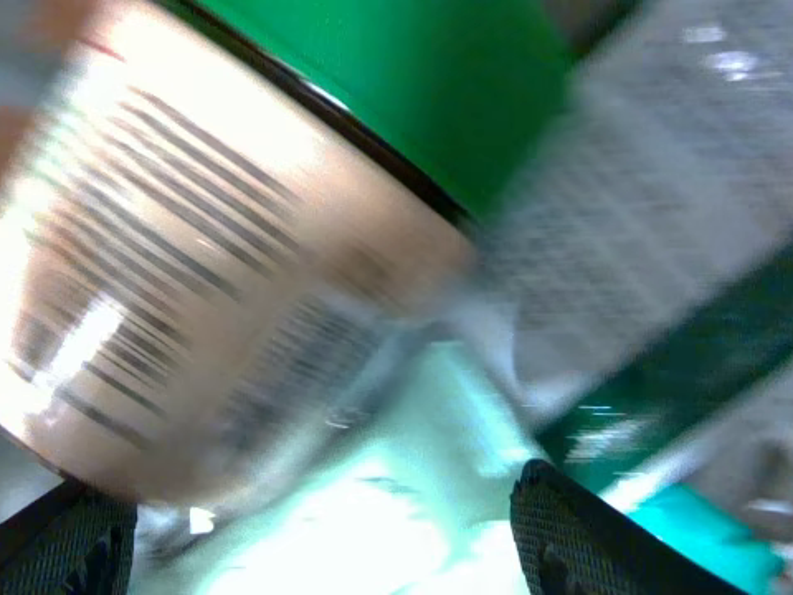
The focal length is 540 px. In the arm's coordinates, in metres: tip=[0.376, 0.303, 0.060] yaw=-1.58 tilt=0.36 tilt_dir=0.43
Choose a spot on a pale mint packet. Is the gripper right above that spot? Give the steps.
Pale mint packet: at (440, 447)
Where the gripper would land: (333, 461)
Error right in the image ≈ 0.020 m
Error up in the image ≈ 0.005 m
Image right, in the arm's axes = (cos(yaw), sin(yaw)) = (cos(-1.58), sin(-1.58)) = (-0.009, -1.000)
Image up, in the arm's axes = (-sin(yaw), cos(yaw)) = (1.000, -0.009)
Move = error right × image right + error up × image up = 0.020 × (-0.009, -1.000) + 0.005 × (1.000, -0.009) = (0.005, -0.020) m
New position = tip + move = (0.376, 0.303) + (0.005, -0.020) = (0.381, 0.283) m
Length of the move = √(0.005² + (-0.020)²) = 0.021 m
Lined up (within 0.02 m)? 0.021 ≥ 0.02, so no
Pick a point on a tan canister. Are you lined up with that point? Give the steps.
Tan canister: at (177, 283)
Where the gripper would land: (333, 461)
Error right in the image ≈ -0.016 m
Error up in the image ≈ 0.039 m
Image right, in the arm's axes = (cos(yaw), sin(yaw)) = (cos(-1.58), sin(-1.58)) = (-0.009, -1.000)
Image up, in the arm's axes = (-sin(yaw), cos(yaw)) = (1.000, -0.009)
Move = error right × image right + error up × image up = -0.016 × (-0.009, -1.000) + 0.039 × (1.000, -0.009) = (0.039, 0.016) m
New position = tip + move = (0.376, 0.303) + (0.039, 0.016) = (0.415, 0.319) m
Length of the move = √(0.039² + 0.016²) = 0.042 m
Lined up (within 0.02 m)? 0.042 ≥ 0.02, so no
